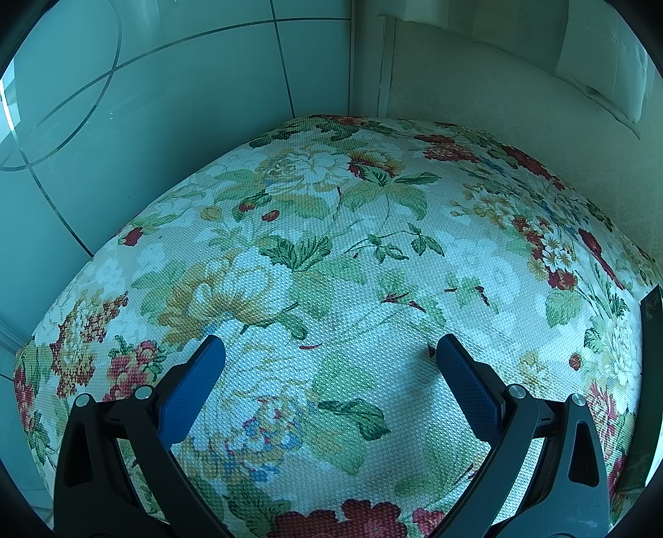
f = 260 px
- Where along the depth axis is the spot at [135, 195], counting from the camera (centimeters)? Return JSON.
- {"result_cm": 24.1}
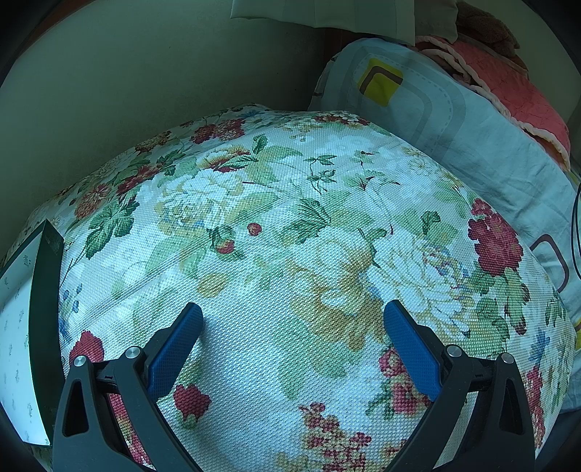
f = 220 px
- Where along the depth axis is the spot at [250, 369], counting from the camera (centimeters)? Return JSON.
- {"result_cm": 9.5}
